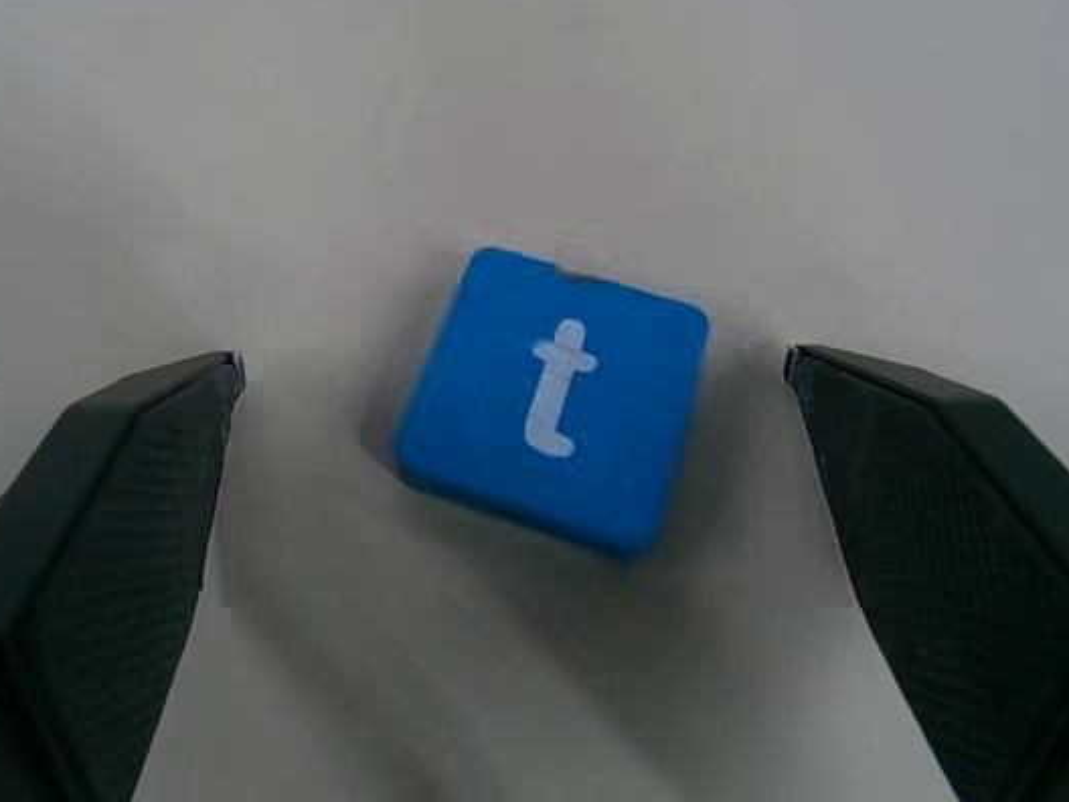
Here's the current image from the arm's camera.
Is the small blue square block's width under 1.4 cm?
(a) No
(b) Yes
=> a
